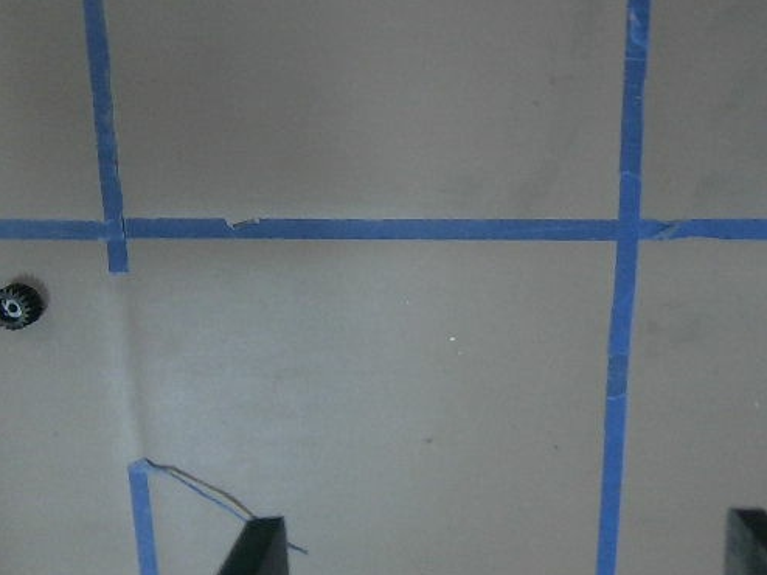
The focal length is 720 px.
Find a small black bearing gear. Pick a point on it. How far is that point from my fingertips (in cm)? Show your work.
Where the fingertips would meet: at (503, 534), depth: about 16.0 cm
Small black bearing gear: at (16, 306), depth: about 35.3 cm
Forward = object depth - fingertip depth = 35.3 - 16.0 = 19.3 cm
Right of the fingertips: about -22.8 cm
Down from the fingertips: about -3.9 cm
Distance = sqrt(forward^2 + right^2 + down^2) = sqrt(19.3^2 + (-22.8)^2 + (-3.9)^2) = 30.1 cm
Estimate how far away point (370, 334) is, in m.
0.354
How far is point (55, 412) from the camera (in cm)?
37.1
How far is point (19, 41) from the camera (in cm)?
32.8
